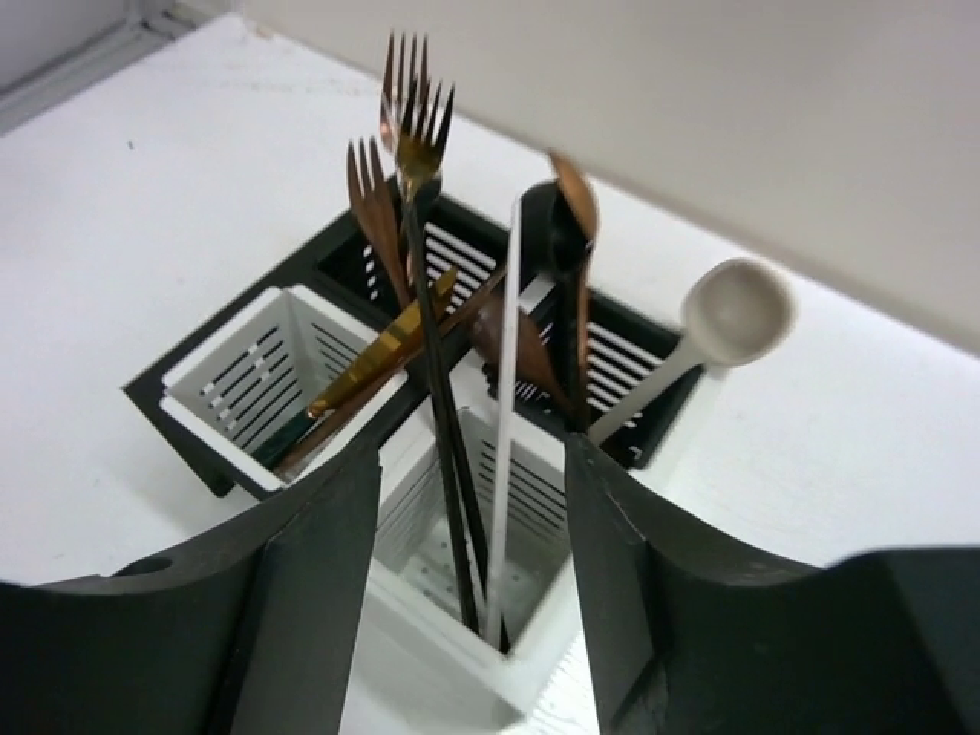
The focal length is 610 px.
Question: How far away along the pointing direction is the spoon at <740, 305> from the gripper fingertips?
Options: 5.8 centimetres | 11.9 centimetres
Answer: 11.9 centimetres

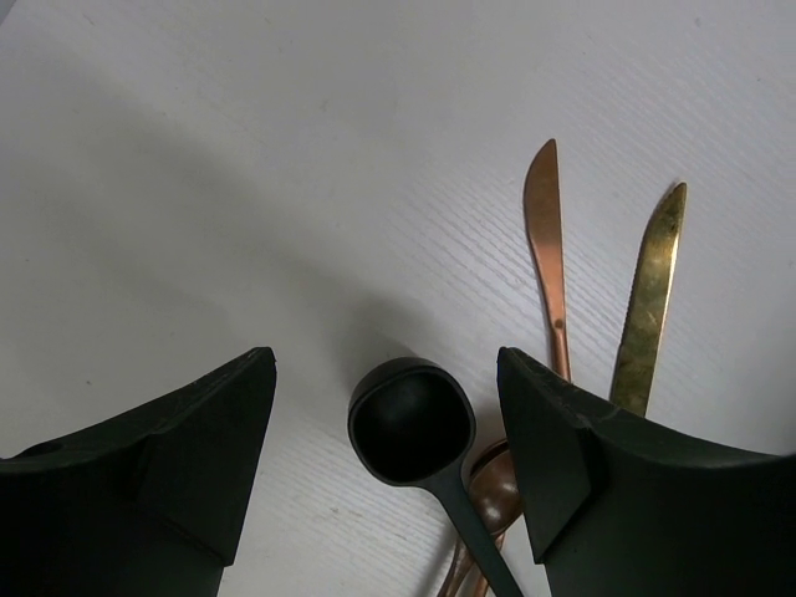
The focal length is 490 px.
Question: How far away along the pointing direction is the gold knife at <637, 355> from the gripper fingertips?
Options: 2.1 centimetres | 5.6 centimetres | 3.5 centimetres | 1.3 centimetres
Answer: 3.5 centimetres

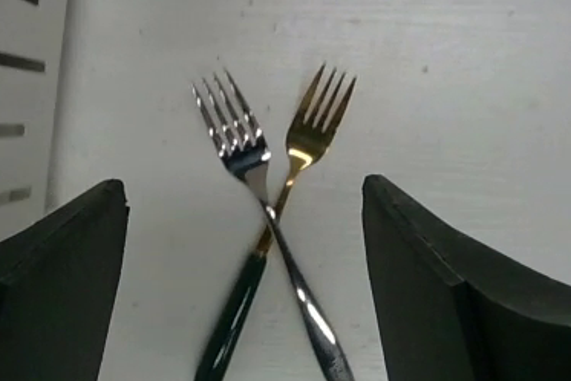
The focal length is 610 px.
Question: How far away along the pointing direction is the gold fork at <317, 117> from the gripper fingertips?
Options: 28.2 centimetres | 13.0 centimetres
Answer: 13.0 centimetres

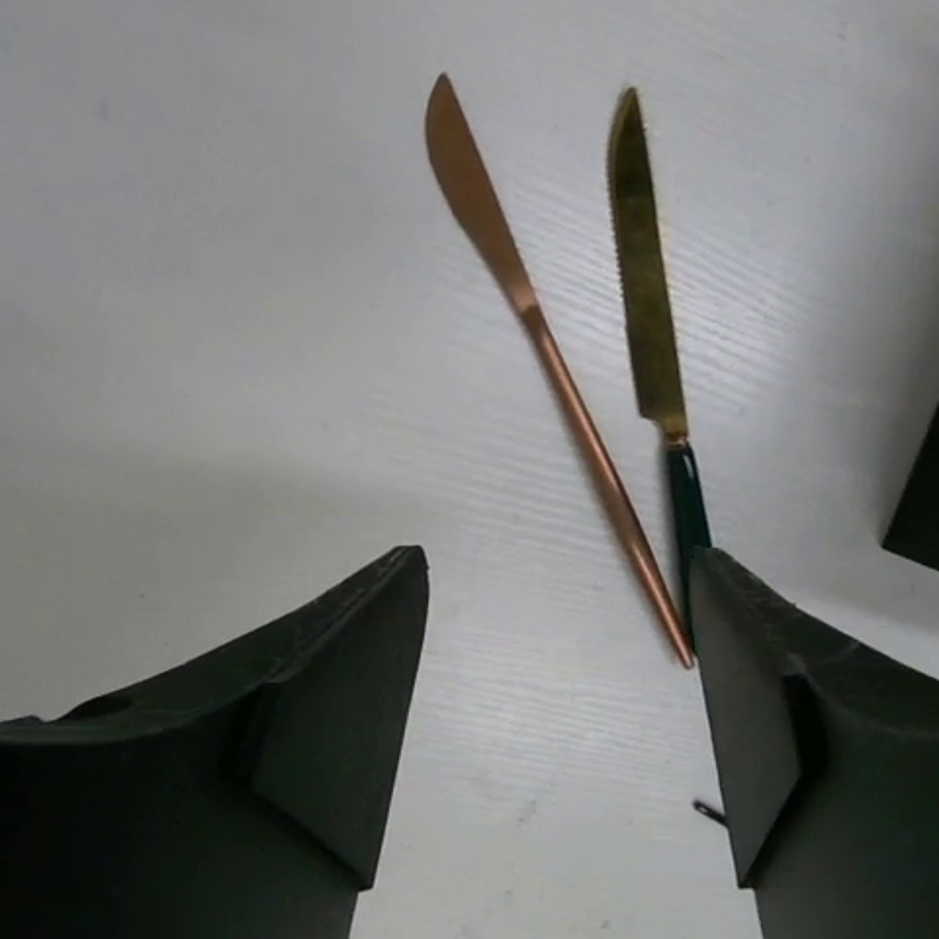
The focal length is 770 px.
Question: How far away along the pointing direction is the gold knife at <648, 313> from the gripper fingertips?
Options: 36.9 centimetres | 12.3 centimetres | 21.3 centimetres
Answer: 12.3 centimetres

